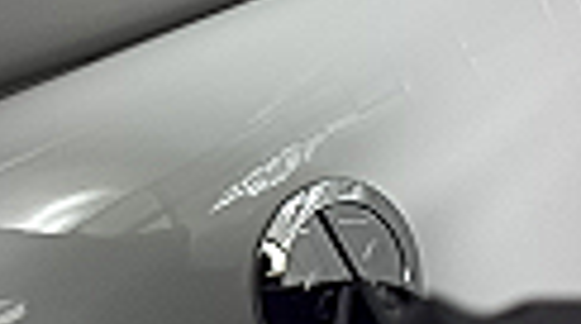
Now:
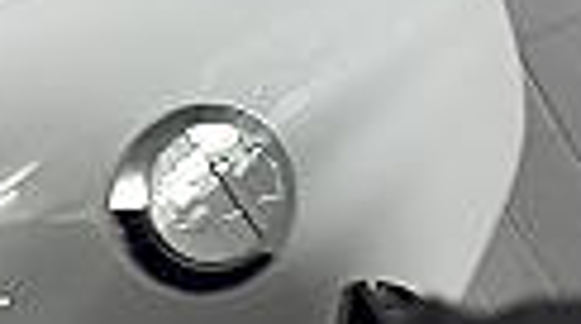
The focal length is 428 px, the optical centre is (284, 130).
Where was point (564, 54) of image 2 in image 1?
out of view
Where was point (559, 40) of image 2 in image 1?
out of view
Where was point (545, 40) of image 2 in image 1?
out of view
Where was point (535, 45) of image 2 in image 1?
out of view
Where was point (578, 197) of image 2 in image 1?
out of view
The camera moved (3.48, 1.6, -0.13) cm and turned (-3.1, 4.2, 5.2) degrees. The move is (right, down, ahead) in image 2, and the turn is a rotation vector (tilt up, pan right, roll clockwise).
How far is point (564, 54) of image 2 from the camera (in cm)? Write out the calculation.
Same point in image 1: out of view, so can't triangulate
Depth by eye ≈ 27.7 cm
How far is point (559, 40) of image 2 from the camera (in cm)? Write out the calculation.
Same point in image 1: out of view, so can't triangulate
Depth by eye ≈ 27.5 cm
